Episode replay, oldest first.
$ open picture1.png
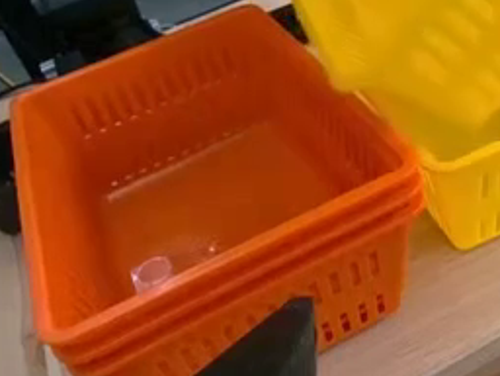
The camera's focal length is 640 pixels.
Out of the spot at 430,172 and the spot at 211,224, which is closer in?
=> the spot at 430,172
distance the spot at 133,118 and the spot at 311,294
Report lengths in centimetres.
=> approximately 14.5 cm
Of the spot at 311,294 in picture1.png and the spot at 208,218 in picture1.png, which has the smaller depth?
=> the spot at 311,294 in picture1.png
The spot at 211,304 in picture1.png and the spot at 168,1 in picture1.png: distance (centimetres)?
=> approximately 337.7 cm
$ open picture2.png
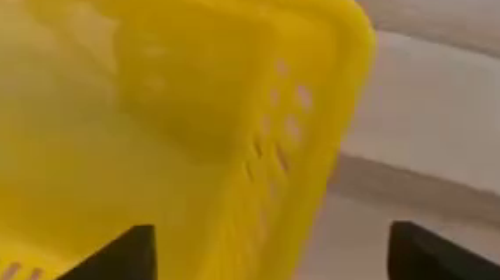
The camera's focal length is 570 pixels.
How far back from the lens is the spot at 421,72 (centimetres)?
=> approximately 16.6 cm
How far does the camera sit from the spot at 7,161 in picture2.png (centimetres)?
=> approximately 17.4 cm
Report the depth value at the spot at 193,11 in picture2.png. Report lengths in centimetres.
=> approximately 16.0 cm
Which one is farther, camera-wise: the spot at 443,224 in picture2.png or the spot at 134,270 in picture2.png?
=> the spot at 443,224 in picture2.png
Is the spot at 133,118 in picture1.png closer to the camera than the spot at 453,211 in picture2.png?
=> no
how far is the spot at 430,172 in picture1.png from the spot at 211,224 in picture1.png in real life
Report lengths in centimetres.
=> approximately 11.7 cm
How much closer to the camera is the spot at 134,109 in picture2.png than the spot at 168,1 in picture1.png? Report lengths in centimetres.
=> 322.2 cm
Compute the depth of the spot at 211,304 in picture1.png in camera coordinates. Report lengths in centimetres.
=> approximately 18.2 cm
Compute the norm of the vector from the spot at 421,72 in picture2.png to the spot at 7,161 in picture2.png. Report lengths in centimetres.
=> approximately 12.8 cm
